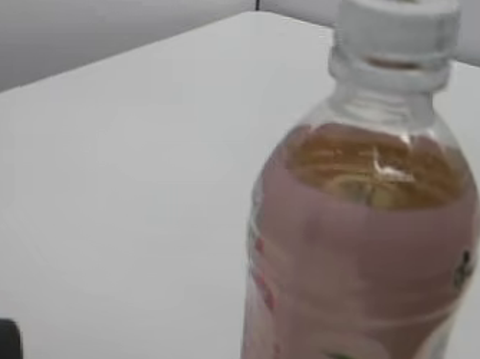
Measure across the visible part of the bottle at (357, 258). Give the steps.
Real span ≈ 6.2 cm
Endpoints: (247, 250), (475, 268)
Span in the image = √((475 − 247)² + (268 − 250)²) = 229 px
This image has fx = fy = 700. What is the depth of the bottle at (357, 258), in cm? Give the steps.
Depth = focal length × real span / span in the image = 700 × 6.2 / 229 = 19.0 cm
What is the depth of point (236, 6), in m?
0.905
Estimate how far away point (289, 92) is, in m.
0.663
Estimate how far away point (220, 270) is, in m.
0.418
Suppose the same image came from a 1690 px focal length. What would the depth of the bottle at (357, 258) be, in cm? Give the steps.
Depth = focal length × real span / span in the image = 1690 × 6.2 / 229 = 45.8 cm
